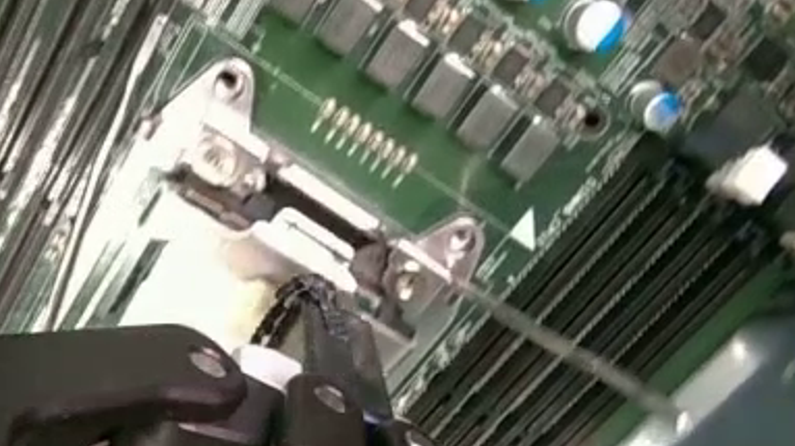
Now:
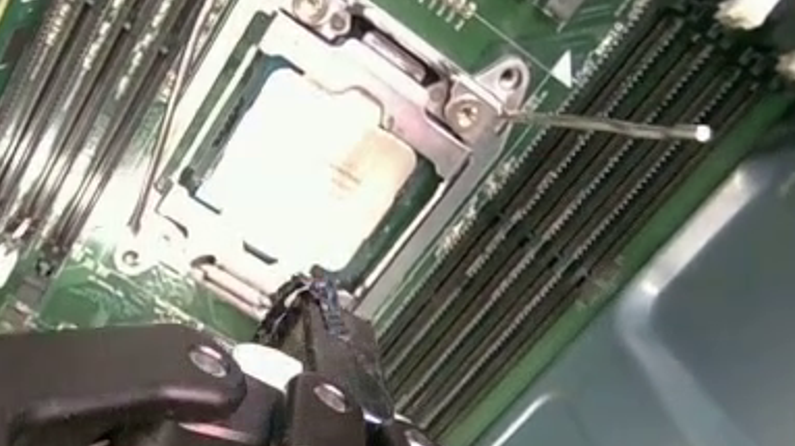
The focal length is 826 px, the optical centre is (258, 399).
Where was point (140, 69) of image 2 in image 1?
[17, 228]
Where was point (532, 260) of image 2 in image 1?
[492, 435]
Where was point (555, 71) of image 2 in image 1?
[515, 232]
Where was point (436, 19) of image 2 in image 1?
[370, 175]
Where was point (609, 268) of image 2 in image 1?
[583, 445]
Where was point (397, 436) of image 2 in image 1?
on the gripper
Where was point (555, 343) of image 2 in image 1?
out of view
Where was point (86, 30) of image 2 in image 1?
out of view
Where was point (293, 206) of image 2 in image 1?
hidden
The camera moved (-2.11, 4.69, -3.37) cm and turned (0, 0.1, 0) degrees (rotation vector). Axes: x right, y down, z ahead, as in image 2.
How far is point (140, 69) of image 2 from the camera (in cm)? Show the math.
Match in image 1: (17, 228)
Lens distortion: small
With the camera's turn undone = (17, 228) rotated by (0, -0.1, 0) degrees = (15, 228)
Shift in y = 228 - 69 = 159 px
Pixels from centre = 228 - 399 = -171 px
Depth = (focal length · move down - pixels from centre · move ahead) / shift = (826 · 4.69 - (-171) · (-3.37)) / 159 = (3873.94 - 576.27) / 159 = 3297.67 / 159 = 20.7 cm
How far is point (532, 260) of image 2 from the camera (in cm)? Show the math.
Match in image 1: (492, 435)
Lens distortion: small
With the camera's turn undone = (492, 435) rotated by (0, -0.1, 0) degrees = (490, 435)
Shift in y = 435 - 260 = 175 px
Pixels from centre = 435 - 399 = 36 px
Depth = (focal length · move down - pixels from centre · move ahead) / shift = (826 · 4.69 - 36 · (-3.37)) / 175 = (3873.94 - (-121.32)) / 175 = 3995.26 / 175 = 22.8 cm
